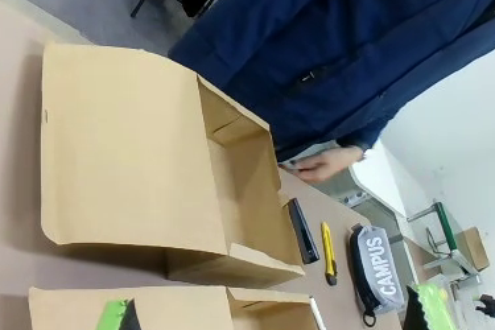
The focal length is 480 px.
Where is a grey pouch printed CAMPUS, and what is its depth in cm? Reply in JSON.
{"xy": [379, 269], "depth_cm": 105.6}
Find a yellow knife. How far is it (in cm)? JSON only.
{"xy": [329, 251], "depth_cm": 94.3}
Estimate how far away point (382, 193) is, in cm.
166.8
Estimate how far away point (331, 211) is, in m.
1.066
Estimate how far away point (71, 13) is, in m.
1.727
